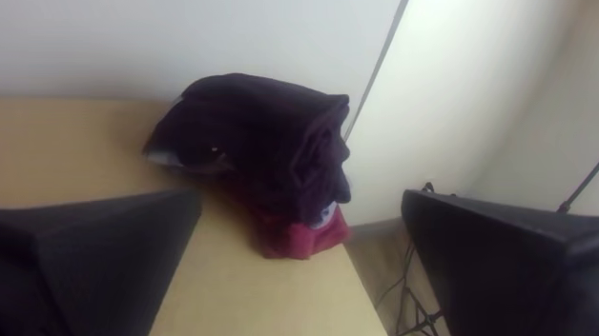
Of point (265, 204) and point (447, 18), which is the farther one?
point (447, 18)

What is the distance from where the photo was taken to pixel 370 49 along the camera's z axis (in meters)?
0.771

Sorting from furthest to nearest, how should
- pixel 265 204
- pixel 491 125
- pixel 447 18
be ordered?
pixel 491 125 > pixel 447 18 > pixel 265 204

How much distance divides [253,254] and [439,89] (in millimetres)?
846

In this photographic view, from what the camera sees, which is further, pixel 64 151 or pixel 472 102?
pixel 472 102

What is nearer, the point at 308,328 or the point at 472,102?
the point at 308,328

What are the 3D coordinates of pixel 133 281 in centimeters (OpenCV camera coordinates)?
(-3.9, 2.8, 6.8)

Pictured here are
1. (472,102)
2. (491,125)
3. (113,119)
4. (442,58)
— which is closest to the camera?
(113,119)

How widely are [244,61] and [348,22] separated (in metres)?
0.257

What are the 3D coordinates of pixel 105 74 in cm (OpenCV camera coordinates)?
(-42.0, -18.4, 59.4)

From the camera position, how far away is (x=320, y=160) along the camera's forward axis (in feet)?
1.186

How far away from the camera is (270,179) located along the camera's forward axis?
0.362 metres

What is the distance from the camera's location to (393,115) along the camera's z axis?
0.990m

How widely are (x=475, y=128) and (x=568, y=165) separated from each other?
508 mm

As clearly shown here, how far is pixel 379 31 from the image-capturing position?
740mm

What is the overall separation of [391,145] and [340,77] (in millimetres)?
391

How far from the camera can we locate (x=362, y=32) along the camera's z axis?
729mm

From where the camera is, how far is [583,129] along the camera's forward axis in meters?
1.019

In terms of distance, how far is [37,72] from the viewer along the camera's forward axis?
52.3cm

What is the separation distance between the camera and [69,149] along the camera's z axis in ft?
1.364

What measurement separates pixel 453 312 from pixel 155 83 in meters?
0.716

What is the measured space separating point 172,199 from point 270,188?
0.280 metres

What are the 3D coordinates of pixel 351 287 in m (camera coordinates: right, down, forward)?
(0.066, 0.158, 0.404)
